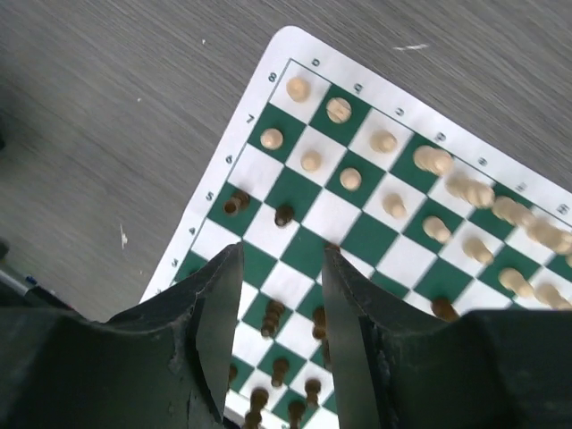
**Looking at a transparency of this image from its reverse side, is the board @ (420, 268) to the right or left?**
Left.

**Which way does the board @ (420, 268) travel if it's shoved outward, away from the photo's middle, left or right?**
Right.

